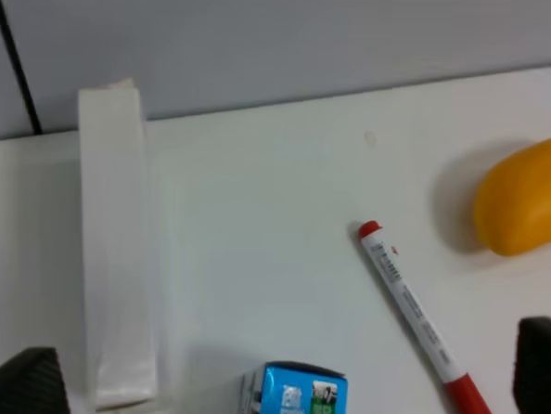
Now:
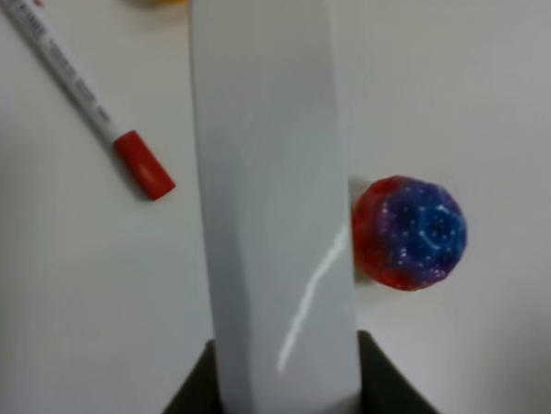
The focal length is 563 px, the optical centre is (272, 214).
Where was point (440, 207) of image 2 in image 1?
out of view
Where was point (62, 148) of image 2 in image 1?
[402, 381]
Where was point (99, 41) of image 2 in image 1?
[431, 283]
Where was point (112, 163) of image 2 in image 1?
[442, 400]
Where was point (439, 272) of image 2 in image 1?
out of view
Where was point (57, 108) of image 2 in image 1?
[399, 343]
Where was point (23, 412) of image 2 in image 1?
out of view
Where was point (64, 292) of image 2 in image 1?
out of view
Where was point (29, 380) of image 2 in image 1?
out of view
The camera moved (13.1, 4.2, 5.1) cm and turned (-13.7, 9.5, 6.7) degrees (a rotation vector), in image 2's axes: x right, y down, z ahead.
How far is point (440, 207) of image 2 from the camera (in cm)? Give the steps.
Match in image 1: out of view, so can't triangulate
Depth ≈ 30.6 cm
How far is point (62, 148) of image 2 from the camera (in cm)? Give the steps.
Match in image 1: (402, 381)
Lens distortion: small
Without the rotation = (402, 381) rotated by (13.7, -9.5, -6.7) degrees = (313, 230)
Shift in x = 313 - 62 = 251 px
Pixels from centre = 313 - 272 = 41 px
Depth = (focal length · move right - pixels from centre · move ahead) / shift = (563 · 13.1 - 41 · 5.1) / 251 = (7375.3 - 209.1) / 251 = 7166.2 / 251 = 28.6 cm
